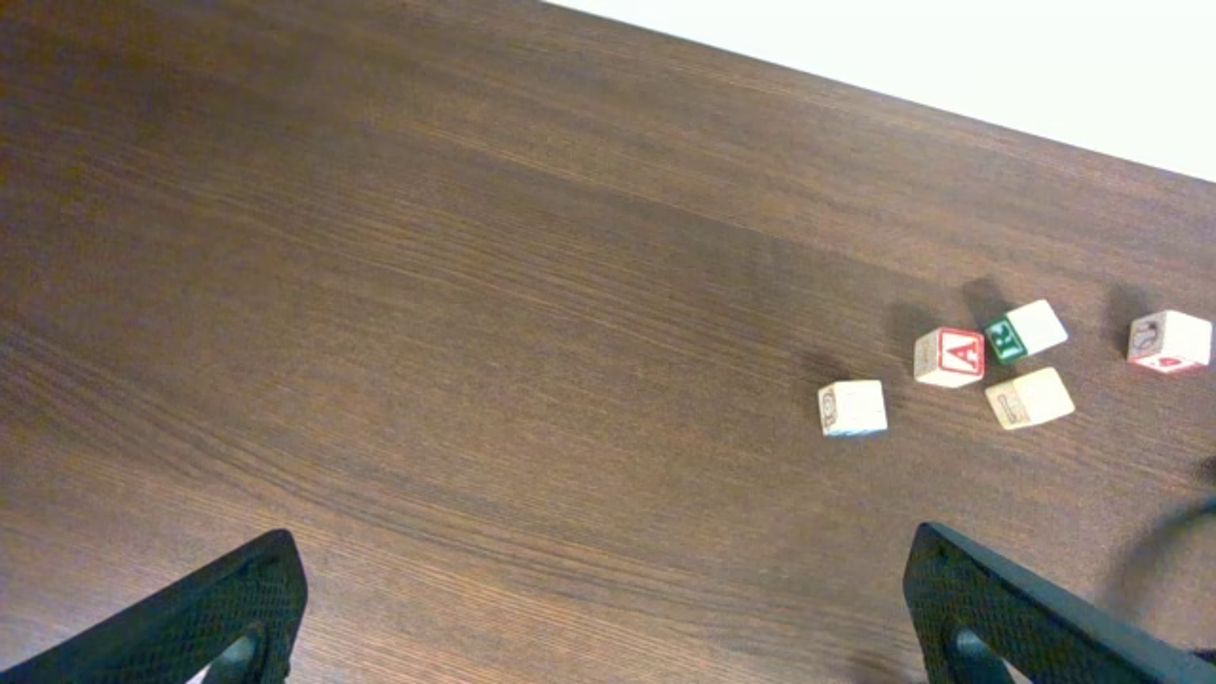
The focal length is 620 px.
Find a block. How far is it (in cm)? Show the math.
Location: (1028, 399)
Edges: (1022, 376), (1039, 424)
Size in the image = sqrt((1039 - 1022)^2 + (424 - 376)^2) = 51 px
True size: about 3.2 cm
Depth = focal length * true size / size in the image = 620 * 3.2 / 51 = 38.9 cm
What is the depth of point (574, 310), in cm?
42.7
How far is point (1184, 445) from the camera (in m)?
0.42
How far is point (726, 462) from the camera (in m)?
0.40
